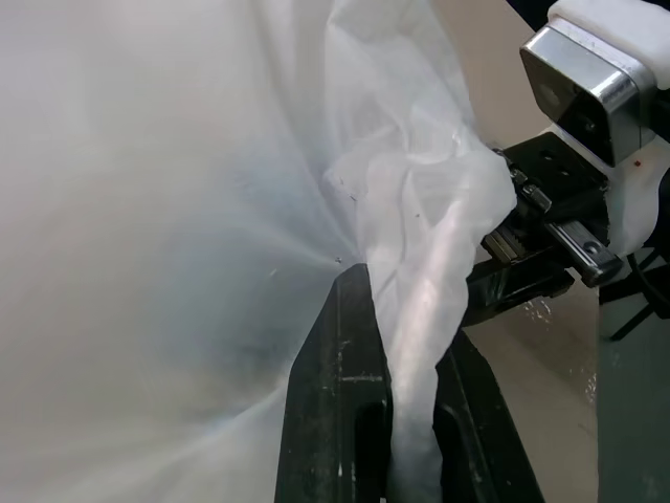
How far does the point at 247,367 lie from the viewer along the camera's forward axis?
3.93 inches

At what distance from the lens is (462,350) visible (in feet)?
0.207

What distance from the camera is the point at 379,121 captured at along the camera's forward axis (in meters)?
0.110

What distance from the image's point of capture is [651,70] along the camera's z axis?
11.1 cm

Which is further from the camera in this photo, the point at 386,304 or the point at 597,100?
the point at 597,100

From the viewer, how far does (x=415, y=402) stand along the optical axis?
0.191ft

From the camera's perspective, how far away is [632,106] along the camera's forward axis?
0.384ft

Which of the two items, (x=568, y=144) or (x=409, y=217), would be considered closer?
(x=409, y=217)

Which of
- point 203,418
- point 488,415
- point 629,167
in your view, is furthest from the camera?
point 629,167

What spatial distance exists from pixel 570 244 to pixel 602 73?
0.190 ft

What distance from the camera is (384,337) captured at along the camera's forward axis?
64mm

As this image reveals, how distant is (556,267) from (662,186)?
0.167 ft

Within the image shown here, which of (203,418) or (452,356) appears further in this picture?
(203,418)

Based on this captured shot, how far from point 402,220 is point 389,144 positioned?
3.5 centimetres

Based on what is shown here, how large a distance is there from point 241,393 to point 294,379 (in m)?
0.040

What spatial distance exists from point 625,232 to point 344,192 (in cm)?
12.3

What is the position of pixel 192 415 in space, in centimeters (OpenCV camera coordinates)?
(-3.2, 3.7, 9.2)

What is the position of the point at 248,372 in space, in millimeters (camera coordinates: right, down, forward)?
(-21, 29, 100)

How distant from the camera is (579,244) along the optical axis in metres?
0.146

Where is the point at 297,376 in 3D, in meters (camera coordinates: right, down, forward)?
(-0.006, 0.019, 0.063)

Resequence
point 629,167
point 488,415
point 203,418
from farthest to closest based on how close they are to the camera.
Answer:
1. point 629,167
2. point 203,418
3. point 488,415

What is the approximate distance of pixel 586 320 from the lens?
0.275 m
